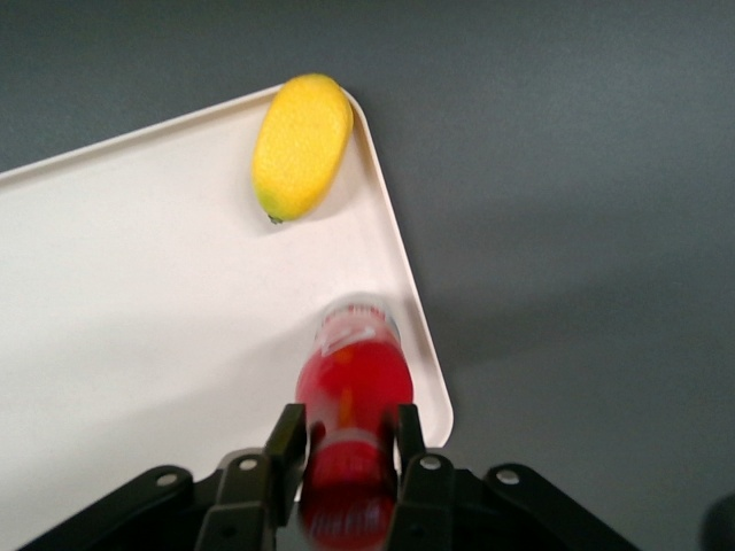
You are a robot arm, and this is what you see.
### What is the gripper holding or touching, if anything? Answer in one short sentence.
The gripper is holding a red bottle.

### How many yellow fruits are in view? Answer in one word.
One

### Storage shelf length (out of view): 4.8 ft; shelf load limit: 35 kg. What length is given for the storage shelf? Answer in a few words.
4.8 ft

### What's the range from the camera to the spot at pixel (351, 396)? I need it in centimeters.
14.4 centimeters

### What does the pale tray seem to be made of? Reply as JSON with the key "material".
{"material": "plastic"}

